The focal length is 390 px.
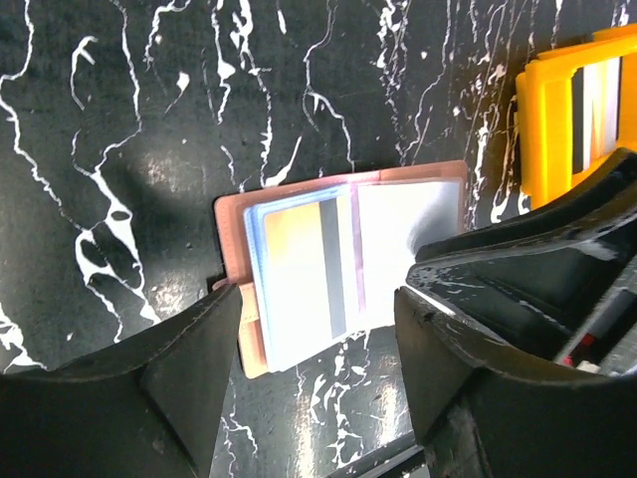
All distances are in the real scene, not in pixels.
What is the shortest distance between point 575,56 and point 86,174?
299 millimetres

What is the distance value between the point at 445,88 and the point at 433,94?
1.3cm

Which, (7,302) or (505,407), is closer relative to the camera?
(505,407)

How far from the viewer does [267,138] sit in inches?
7.87

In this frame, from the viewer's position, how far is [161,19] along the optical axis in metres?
0.162

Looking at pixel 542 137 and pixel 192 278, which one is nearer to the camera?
pixel 192 278

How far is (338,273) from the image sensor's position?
228 millimetres

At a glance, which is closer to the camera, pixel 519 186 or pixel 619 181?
pixel 619 181

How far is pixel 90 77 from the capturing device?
15.3cm

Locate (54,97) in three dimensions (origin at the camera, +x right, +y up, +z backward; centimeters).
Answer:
(-10.2, 5.6, -14.8)

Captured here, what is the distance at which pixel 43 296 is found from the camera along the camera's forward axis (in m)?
0.159

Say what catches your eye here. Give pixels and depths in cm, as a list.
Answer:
- holder (343, 254): 22.7 cm
- orange tray (552, 115): 27.6 cm

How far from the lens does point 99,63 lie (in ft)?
0.503

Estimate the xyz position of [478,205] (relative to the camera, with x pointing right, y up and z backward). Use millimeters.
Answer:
(127, 30, -310)

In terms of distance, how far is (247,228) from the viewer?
0.620 ft

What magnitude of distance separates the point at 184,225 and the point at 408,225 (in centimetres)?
12.7

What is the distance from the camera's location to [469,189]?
300 mm

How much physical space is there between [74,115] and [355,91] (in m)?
0.143
